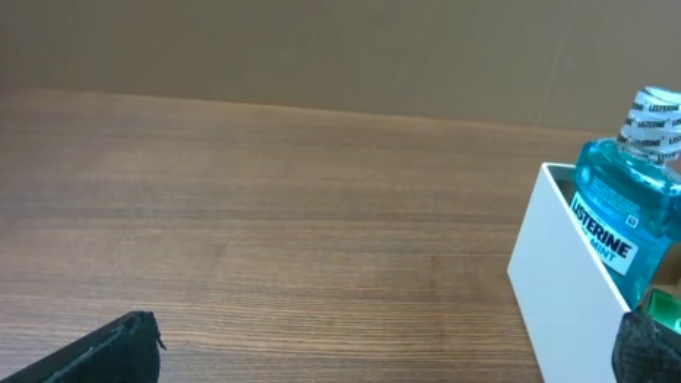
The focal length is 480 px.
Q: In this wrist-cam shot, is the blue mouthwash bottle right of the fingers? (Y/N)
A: Y
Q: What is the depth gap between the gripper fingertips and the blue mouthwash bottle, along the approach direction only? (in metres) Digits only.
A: 0.156
